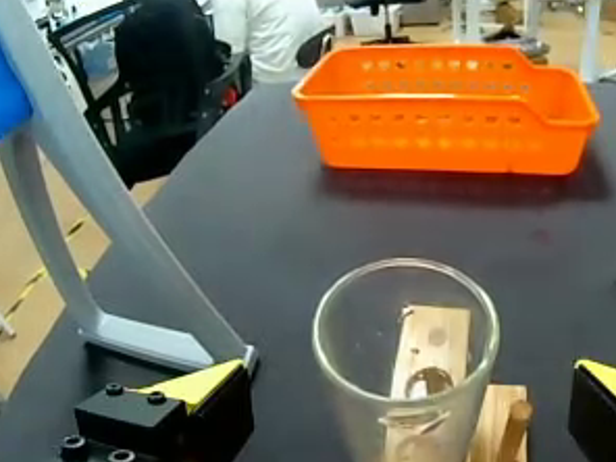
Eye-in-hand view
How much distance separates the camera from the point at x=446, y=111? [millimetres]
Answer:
I'd estimate 367 millimetres.
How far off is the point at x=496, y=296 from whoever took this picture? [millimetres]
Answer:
It's about 296 millimetres away.
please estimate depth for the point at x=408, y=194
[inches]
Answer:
Estimated at 16.1 inches.
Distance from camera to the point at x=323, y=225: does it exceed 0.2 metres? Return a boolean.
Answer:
True
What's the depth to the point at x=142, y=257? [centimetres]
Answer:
I'd say 22.9 centimetres.
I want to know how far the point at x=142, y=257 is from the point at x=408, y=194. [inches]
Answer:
Close to 10.4 inches.
